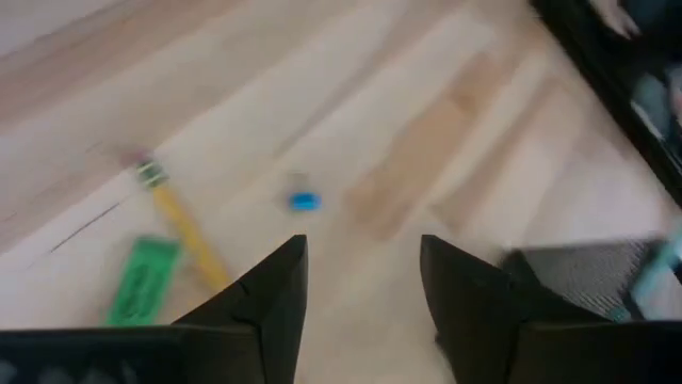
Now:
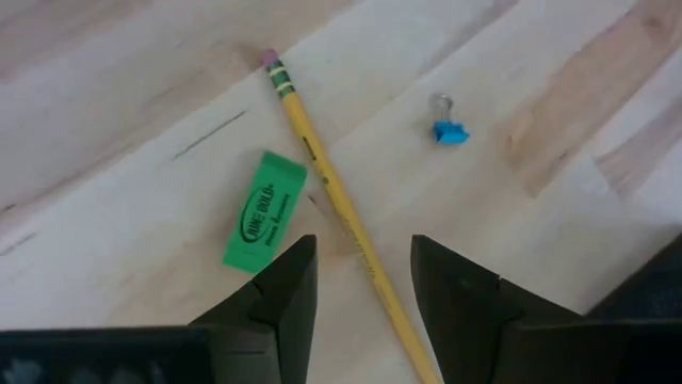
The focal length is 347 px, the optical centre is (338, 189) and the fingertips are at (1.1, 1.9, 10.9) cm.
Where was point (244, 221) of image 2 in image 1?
[120, 300]
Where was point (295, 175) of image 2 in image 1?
[169, 253]
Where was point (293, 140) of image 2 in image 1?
[166, 223]
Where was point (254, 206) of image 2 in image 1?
[129, 286]
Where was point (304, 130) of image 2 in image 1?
[176, 214]
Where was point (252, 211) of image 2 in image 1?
[127, 291]
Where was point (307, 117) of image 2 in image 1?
[179, 202]
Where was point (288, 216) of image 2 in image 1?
[163, 289]
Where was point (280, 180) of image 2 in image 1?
[154, 260]
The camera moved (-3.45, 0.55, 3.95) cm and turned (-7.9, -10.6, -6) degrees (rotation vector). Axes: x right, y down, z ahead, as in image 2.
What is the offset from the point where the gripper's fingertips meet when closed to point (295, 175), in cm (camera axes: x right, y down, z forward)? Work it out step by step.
In image 1: (169, 253)
Lens distortion: small
Corrected for the turn = (169, 253) rotated by (7.9, 10.6, 6) degrees = (241, 188)
Shift in x = 241 - 295 = -54 px
Pixels from centre = 241 - 338 = -97 px
Depth = (focal length * move right - pixels from centre * move ahead) / shift = (347 * (-3.45) - (-97) * 3.95) / (-54) = (-1197.15 - (-383.15)) / (-54) = -814 / (-54) = 15.1 cm
Right of the camera = (x - centre x) * depth / focal length = (295 - 338) * 15.1 / 347 = -1.9 cm
Down from the camera = (y - centre y) * depth / focal length = (175 - 189) * 15.1 / 347 = -0.6 cm
From the fingertips = (right, down, depth) - fingertips = (-1.9, -0.6, 15.1) - (1.1, 1.9, 10.9) = (-3.0, -2.5, 4.2) cm
If I closed now, would that point be between the fingertips? no
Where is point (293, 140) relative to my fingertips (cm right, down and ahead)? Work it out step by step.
In image 1: (166, 223)
Lens distortion: small
Corrected for the turn = (166, 223) rotated by (7.9, 10.6, 6) degrees = (240, 161)
Shift in x = 240 - 293 = -53 px
Pixels from centre = 240 - 338 = -98 px
Depth = (focal length * move right - pixels from centre * move ahead) / shift = (347 * (-3.45) - (-98) * 3.95) / (-53) = (-1197.15 - (-387.1)) / (-53) = -810.05 / (-53) = 15.3 cm
Right of the camera = (x - centre x) * depth / focal length = (293 - 338) * 15.3 / 347 = -2.0 cm
Down from the camera = (y - centre y) * depth / focal length = (140 - 189) * 15.3 / 347 = -2.2 cm
From the fingertips = (right, down, depth) - fingertips = (-2.0, -2.2, 15.3) - (1.1, 1.9, 10.9) = (-3.1, -4.1, 4.4) cm
If I closed now, would that point be between the fingertips? no
